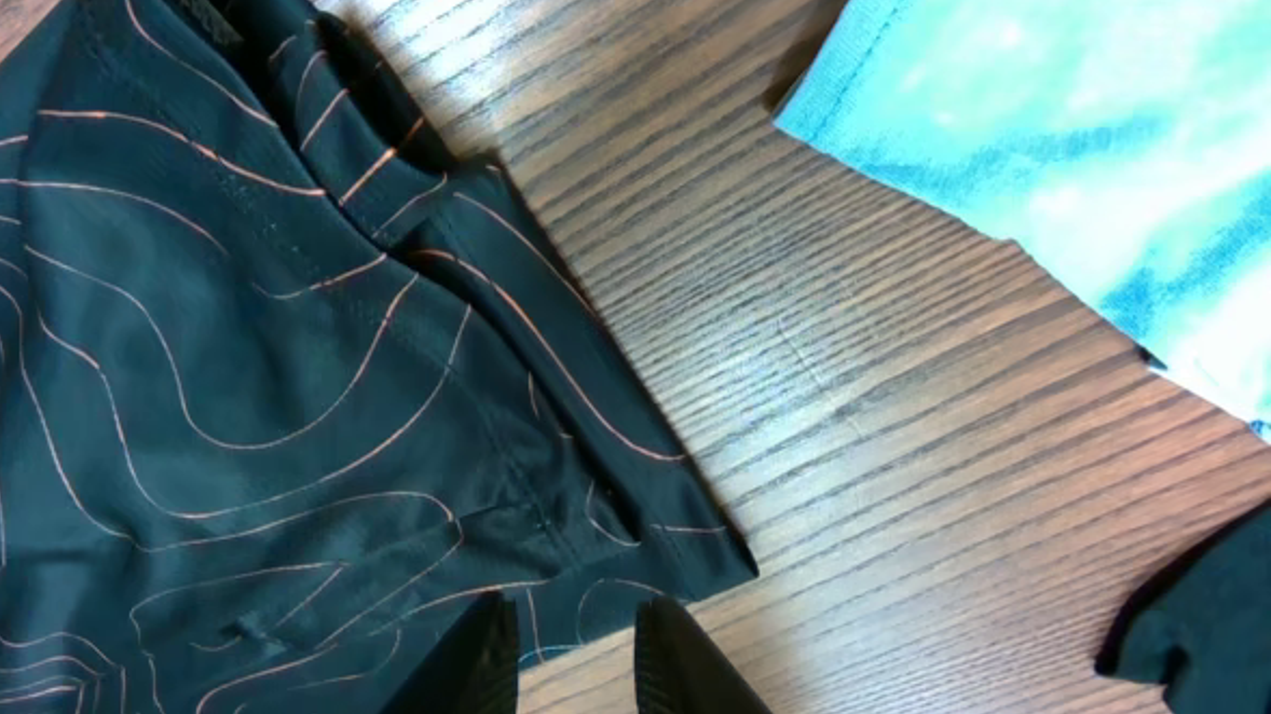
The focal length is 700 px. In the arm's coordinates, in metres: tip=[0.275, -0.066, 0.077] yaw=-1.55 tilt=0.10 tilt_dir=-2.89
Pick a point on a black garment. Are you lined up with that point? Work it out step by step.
Black garment: at (275, 419)
Going straight down, the gripper lands at: (567, 341)
Error right in the picture ≈ -0.074 m
Error up in the picture ≈ -0.021 m
Picture right, in the arm's axes = (cos(yaw), sin(yaw)) = (cos(-1.55), sin(-1.55)) = (0.021, -1.000)
Picture up, in the arm's axes = (-sin(yaw), cos(yaw)) = (1.000, 0.021)
Move = error right × picture right + error up × picture up = -0.074 × (0.021, -1.000) + (-0.021) × (1.000, 0.021) = (-0.023, 0.074) m
Target = tip + move = (0.275, -0.066) + (-0.023, 0.074) = (0.252, 0.008) m
Distance to move = √((-0.023)² + 0.074²) = 0.077 m
Lined up (within 0.02 m)? 0.077 ≥ 0.02, so no
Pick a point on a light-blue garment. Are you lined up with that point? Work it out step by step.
Light-blue garment: at (1058, 108)
Going straight down, the gripper lands at: (567, 341)
Error right in the picture ≈ 0.098 m
Error up in the picture ≈ 0.054 m
Picture right, in the arm's axes = (cos(yaw), sin(yaw)) = (cos(-1.55), sin(-1.55)) = (0.021, -1.000)
Picture up, in the arm's axes = (-sin(yaw), cos(yaw)) = (1.000, 0.021)
Move = error right × picture right + error up × picture up = 0.098 × (0.021, -1.000) + 0.054 × (1.000, 0.021) = (0.056, -0.097) m
Target = tip + move = (0.275, -0.066) + (0.056, -0.097) = (0.331, -0.163) m
Distance to move = √(0.056² + (-0.097)²) = 0.112 m
Lined up (within 0.02 m)? 0.112 ≥ 0.02, so no
